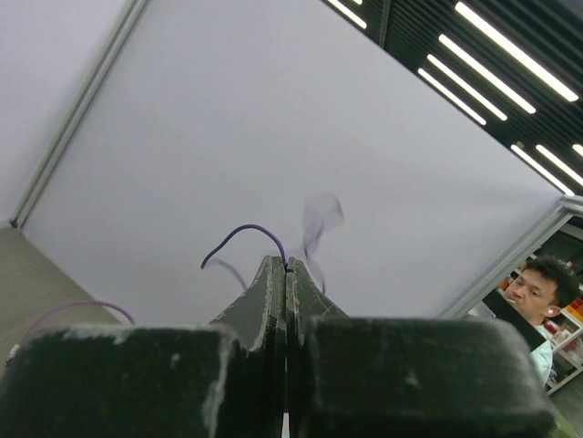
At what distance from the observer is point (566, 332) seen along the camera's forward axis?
10.943ft

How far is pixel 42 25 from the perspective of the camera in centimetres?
68.4

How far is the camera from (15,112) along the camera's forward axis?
768mm

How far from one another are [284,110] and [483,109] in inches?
127.41

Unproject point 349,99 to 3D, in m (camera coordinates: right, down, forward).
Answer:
(0.121, -0.257, 0.760)

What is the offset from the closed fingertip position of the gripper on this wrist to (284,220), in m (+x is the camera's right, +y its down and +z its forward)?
(-0.015, -0.019, 0.693)

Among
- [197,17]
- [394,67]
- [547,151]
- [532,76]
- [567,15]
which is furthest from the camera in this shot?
[547,151]

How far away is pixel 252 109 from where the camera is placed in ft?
2.654

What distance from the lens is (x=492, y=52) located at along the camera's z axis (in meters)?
2.534

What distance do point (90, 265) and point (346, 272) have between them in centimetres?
69.7

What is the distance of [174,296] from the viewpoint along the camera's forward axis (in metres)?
0.942

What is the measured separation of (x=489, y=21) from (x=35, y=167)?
264.4 cm

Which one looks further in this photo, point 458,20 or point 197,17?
point 458,20

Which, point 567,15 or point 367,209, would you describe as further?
point 567,15

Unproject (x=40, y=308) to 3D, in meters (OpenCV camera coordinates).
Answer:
(-0.588, 0.205, 0.825)

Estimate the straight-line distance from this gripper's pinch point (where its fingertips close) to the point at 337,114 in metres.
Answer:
0.677

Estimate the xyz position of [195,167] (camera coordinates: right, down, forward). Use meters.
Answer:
(-0.235, -0.129, 0.865)

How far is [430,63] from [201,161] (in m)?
3.157

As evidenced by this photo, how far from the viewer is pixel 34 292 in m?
0.849

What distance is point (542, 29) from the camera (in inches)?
81.03

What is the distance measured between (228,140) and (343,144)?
0.269m

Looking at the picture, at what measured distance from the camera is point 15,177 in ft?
2.934

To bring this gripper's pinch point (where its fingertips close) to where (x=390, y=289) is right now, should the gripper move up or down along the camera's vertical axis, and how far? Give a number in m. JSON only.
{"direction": "down", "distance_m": 0.139}

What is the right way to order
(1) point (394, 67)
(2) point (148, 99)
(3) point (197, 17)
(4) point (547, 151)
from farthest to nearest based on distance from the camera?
(4) point (547, 151) → (2) point (148, 99) → (3) point (197, 17) → (1) point (394, 67)

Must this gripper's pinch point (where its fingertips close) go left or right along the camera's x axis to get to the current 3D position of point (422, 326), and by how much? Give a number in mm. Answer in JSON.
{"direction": "right", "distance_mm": 16}

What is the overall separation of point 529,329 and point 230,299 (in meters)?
0.720
